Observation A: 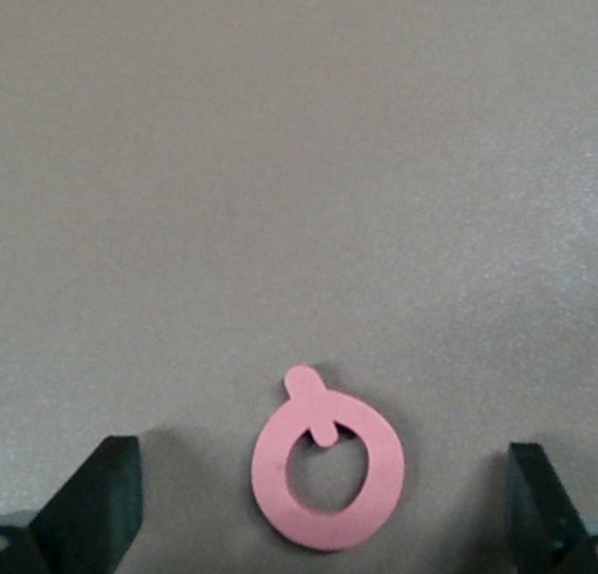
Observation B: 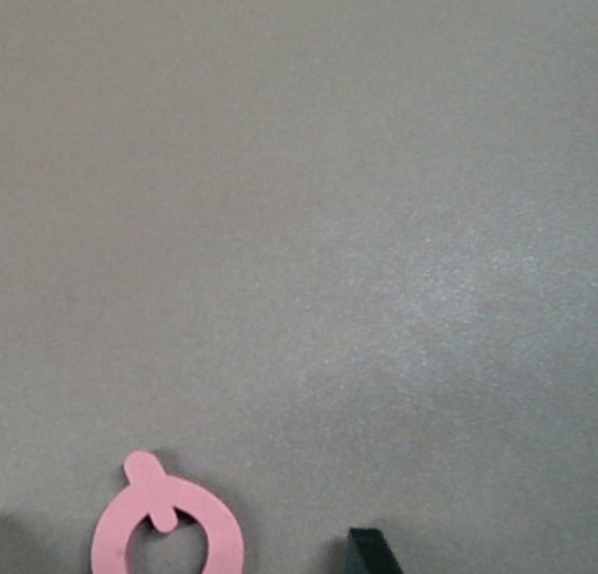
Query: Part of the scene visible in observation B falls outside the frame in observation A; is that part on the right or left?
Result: right
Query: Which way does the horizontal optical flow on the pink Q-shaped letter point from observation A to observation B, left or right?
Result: left
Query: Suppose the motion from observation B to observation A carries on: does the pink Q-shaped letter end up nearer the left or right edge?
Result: right
